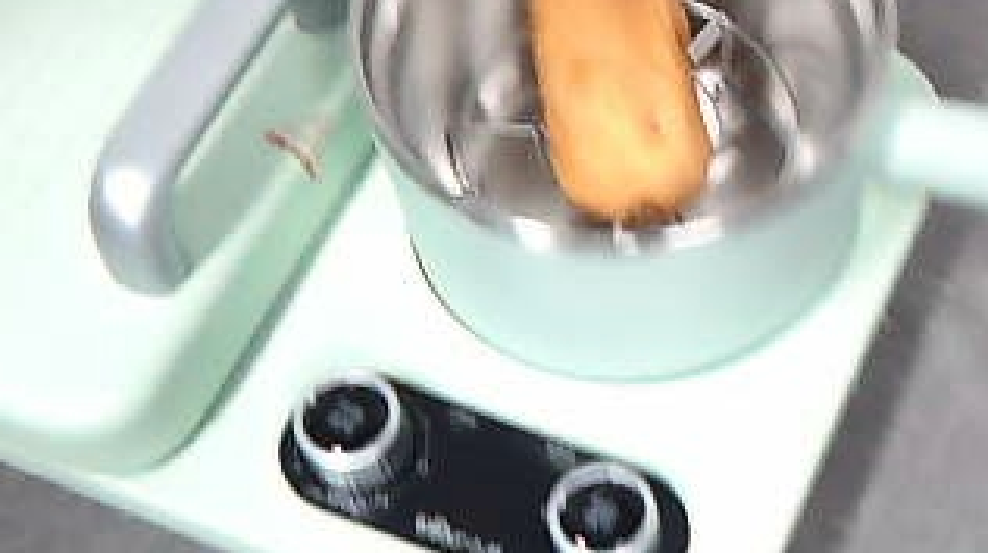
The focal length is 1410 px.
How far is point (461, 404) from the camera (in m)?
0.453
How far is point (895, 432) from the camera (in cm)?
51.0
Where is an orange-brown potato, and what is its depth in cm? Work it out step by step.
Position in the image: (626, 132)
Opposite edges: (541, 94), (688, 64)
Size in the image = √((688 − 541)² + (94 − 64)²) = 150 px
Real size ≈ 4.4 cm
Distance = focal length × real size / size in the image = 1410 × 4.4 / 150 = 41.4 cm
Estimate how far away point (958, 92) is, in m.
0.570
